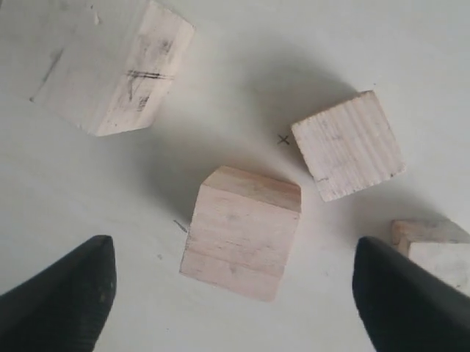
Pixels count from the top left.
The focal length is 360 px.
Input: What's the along-axis gap between the gripper tips and the largest cube located at x=109, y=65? Reply in plain English.
Output: 9.8 cm or so.
Input: To aim at the largest cube located at x=109, y=65, where should the TCP go, across and up or down? Reply in plain English.
Output: 6.4 cm to the left and 5.2 cm up, roughly.
Input: Can you confirm the jaws are lined up with the second-largest cube located at x=243, y=231 to within 2 cm? (Y/N)
Output: N.
Input: Robot, is the smallest cube located at x=433, y=253 under 20 cm from your finger tips? (Y/N)
Output: Y.
Input: how far ahead of the gripper tips is the second-largest cube located at x=243, y=231 along its axis
Reply in plain English.
Output: Roughly 8.1 cm ahead of the tips.
